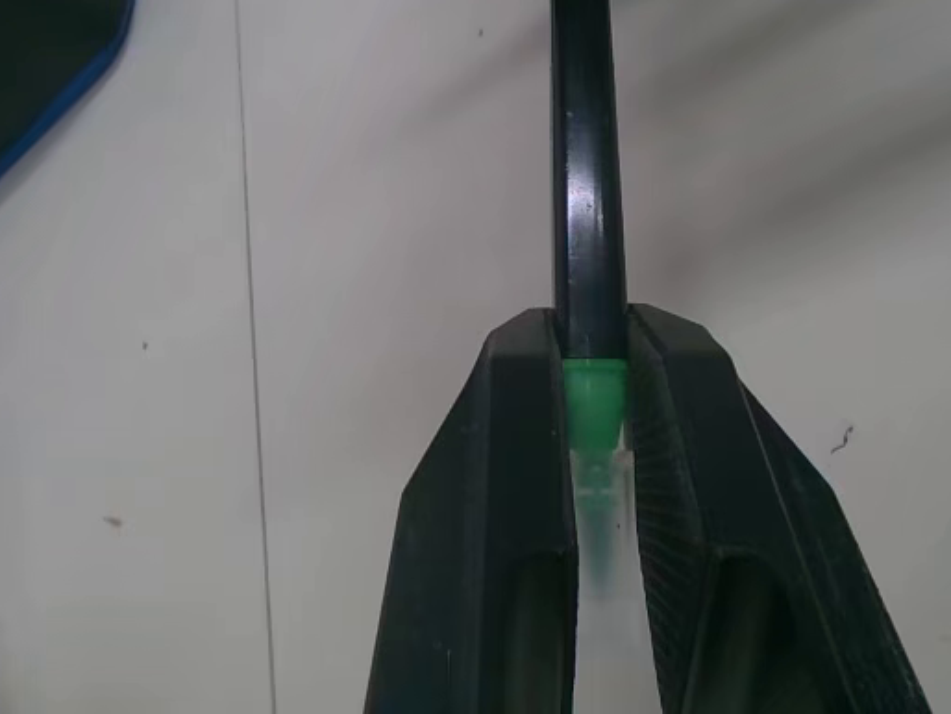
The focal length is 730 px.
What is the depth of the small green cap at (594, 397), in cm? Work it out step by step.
Physical size: about 1.1 cm
Edges: (594, 359), (594, 452)
Size in the image = 452 - 359 = 93 px
Depth = focal length * physical size / size in the image = 730 * 1.1 / 93 = 8.6 cm
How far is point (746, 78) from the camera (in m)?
0.178
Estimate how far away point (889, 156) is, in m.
0.155
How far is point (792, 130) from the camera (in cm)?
16.8
